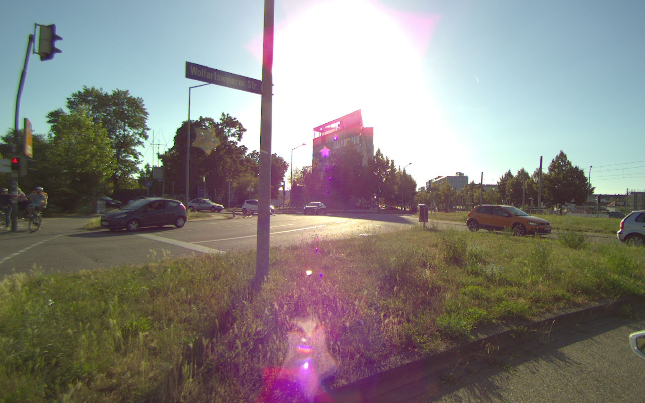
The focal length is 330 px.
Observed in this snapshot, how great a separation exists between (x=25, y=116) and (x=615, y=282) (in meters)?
20.7

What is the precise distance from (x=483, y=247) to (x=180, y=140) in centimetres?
5665

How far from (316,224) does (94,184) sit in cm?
1879

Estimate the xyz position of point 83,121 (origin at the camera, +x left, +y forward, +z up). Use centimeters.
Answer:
(1788, 2452, 591)

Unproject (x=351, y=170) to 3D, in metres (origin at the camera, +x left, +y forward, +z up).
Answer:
(-4.95, 61.92, 5.94)

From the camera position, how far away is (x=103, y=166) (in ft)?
87.7

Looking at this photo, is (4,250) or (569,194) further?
(569,194)

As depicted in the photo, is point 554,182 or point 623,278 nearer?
point 623,278

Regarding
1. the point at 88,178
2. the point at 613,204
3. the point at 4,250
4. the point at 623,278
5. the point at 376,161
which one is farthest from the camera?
the point at 613,204

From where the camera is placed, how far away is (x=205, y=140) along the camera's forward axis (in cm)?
5506

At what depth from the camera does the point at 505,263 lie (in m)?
6.36

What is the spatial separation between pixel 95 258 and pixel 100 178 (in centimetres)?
2228

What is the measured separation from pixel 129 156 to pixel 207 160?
18568mm

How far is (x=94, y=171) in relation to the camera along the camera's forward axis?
24941 mm

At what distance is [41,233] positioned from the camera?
1137cm

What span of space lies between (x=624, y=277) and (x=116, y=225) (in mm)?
17581

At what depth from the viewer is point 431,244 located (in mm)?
8696

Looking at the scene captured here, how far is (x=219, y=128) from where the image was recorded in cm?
5442

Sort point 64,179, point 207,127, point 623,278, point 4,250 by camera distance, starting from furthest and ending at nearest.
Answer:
point 207,127, point 64,179, point 4,250, point 623,278

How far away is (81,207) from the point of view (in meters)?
25.8

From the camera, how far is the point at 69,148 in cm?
2360

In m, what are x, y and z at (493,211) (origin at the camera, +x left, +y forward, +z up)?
(-8.66, 16.95, -0.35)

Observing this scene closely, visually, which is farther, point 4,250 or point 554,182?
point 554,182
